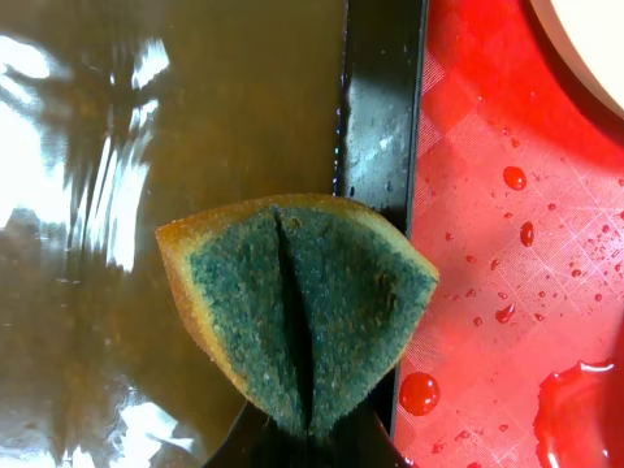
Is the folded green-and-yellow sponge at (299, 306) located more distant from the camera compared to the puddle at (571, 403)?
no
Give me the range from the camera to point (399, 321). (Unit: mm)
72 millimetres
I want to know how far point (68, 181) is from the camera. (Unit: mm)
108 millimetres
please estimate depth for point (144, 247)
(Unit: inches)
4.4 inches
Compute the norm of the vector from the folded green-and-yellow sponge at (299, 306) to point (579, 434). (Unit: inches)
4.5 inches
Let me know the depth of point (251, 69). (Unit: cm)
11.1 centimetres
